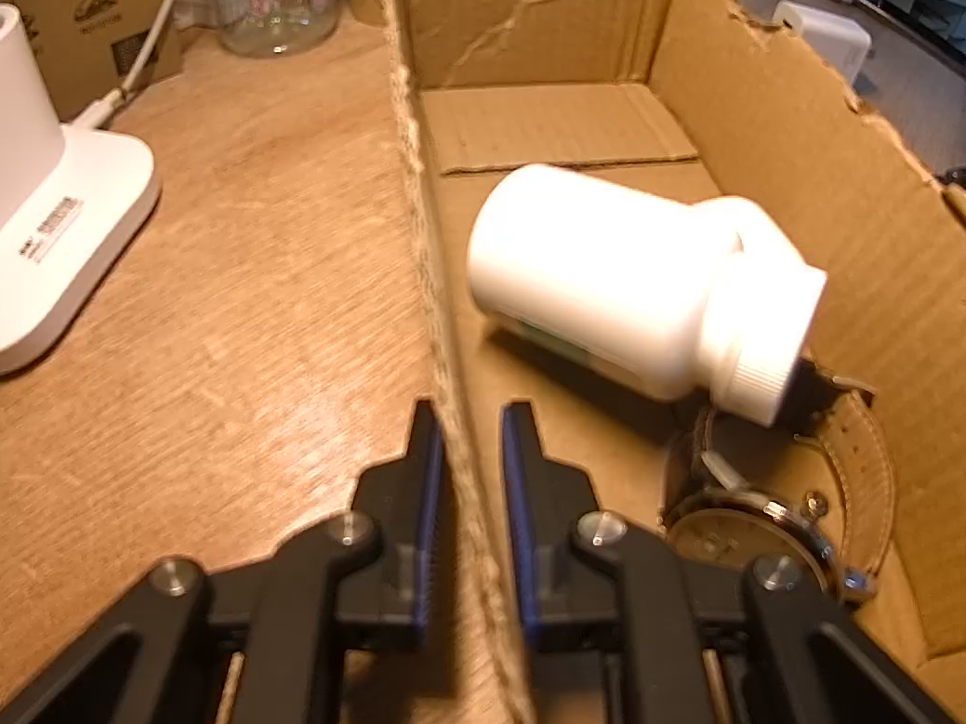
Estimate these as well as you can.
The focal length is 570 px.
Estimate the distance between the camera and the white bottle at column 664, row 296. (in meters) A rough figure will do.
0.10
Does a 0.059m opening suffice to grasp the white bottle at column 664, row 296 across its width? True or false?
true
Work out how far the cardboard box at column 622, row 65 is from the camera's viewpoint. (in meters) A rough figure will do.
0.23
